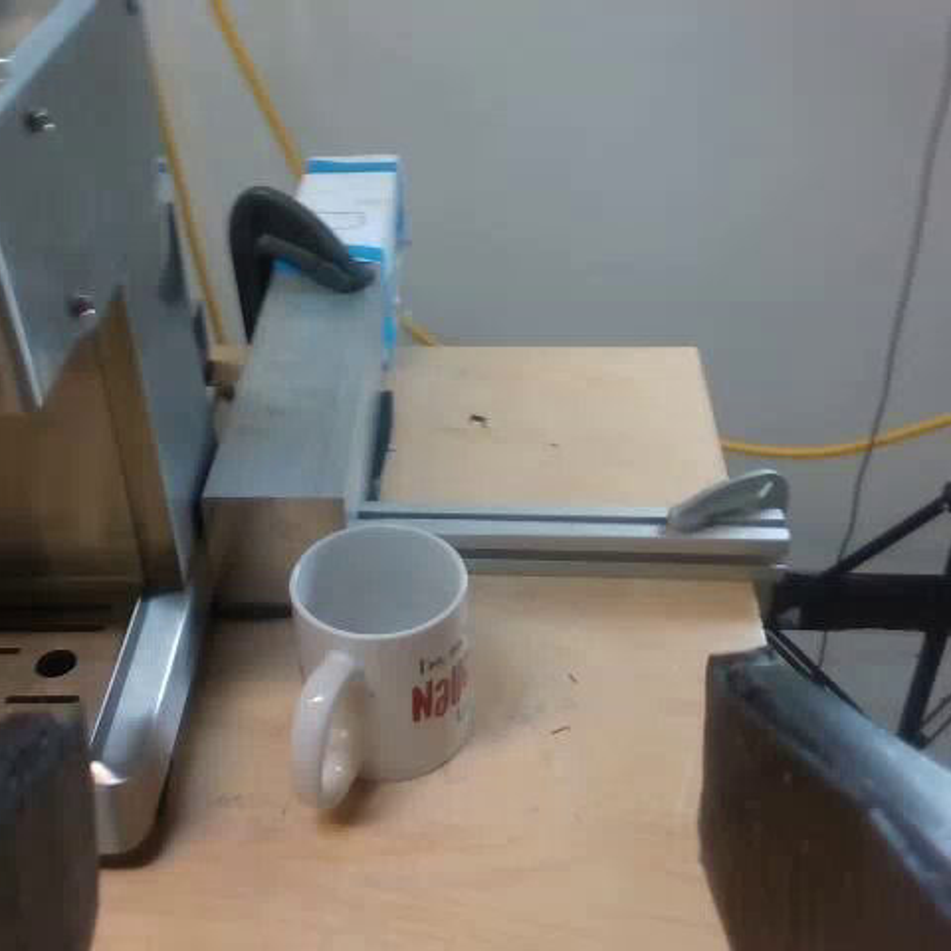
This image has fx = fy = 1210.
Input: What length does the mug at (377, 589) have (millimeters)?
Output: 121
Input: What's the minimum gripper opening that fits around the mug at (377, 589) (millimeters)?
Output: 77
